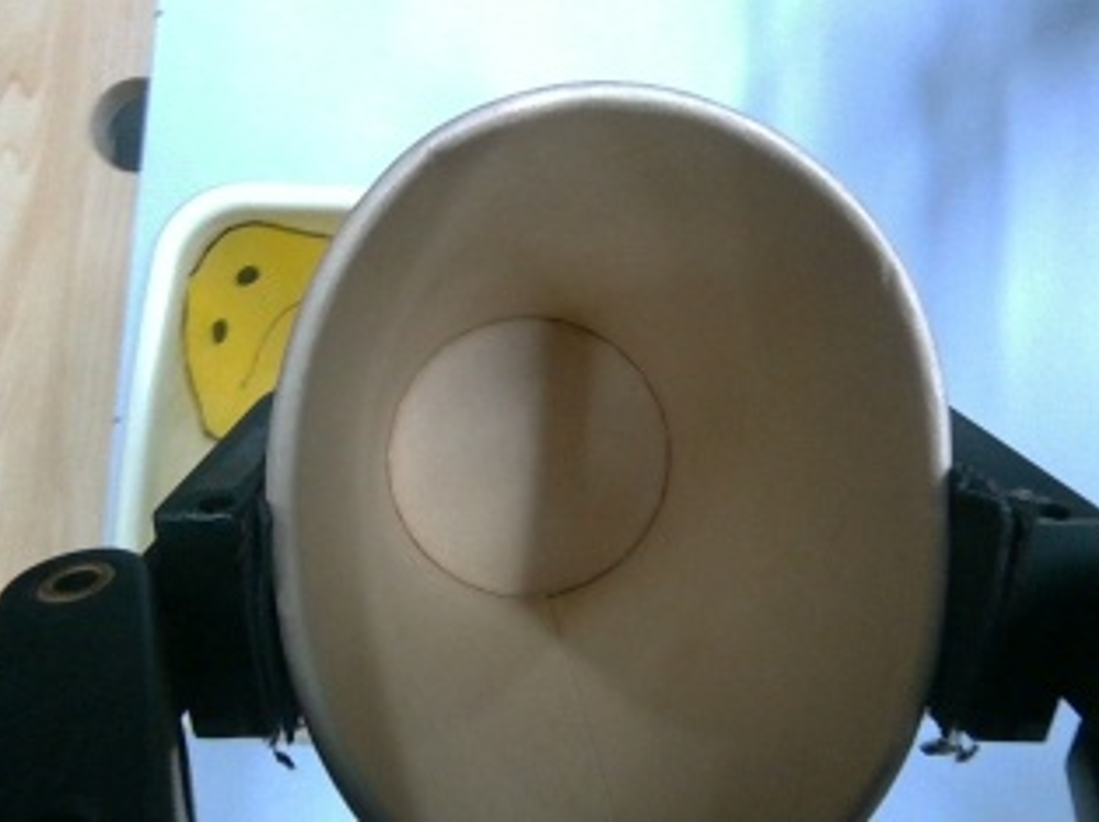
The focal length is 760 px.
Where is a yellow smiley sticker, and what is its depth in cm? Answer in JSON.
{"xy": [257, 267], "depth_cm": 24.8}
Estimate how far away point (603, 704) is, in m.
0.100
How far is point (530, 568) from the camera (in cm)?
14.2
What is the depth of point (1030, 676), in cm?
7.0
